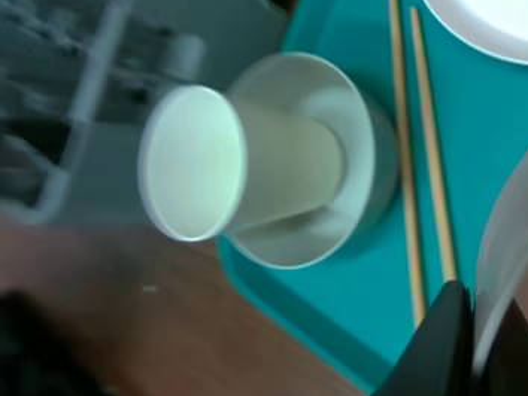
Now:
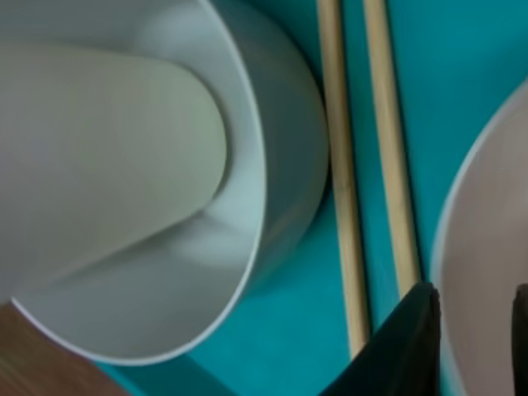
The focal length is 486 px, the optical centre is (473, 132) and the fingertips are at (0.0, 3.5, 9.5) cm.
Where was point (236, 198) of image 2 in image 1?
[347, 194]
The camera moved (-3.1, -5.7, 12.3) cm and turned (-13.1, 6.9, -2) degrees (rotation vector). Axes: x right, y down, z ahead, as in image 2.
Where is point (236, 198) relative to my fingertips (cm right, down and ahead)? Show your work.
Same point in image 1: (347, 194)
Lens distortion: small
Without the rotation = (347, 194) rotated by (13.1, -6.9, 2) degrees = (282, 77)
Shift in y = 77 - 198 = -121 px
Pixels from centre = 77 - 132 = -55 px
Depth = (focal length × move down - pixels from centre × move ahead) / shift = (486 × (-5.7) - (-55) × 12.3) / (-121) = (-2770.2 - (-676.5)) / (-121) = -2093.7 / (-121) = 17.3 cm
Right of the camera = (x - centre x) × depth / focal length = (236 - 473) × 17.3 / 486 = -8.4 cm
Down from the camera = (y - centre y) × depth / focal length = (198 - 132) × 17.3 / 486 = 2.3 cm
From the fingertips = (right, down, depth) - fingertips = (-8.4, 2.3, 17.3) - (0.0, 3.5, 9.5) = (-8.4, -1.2, 7.8) cm
Would the fingertips close on that exact spot? no
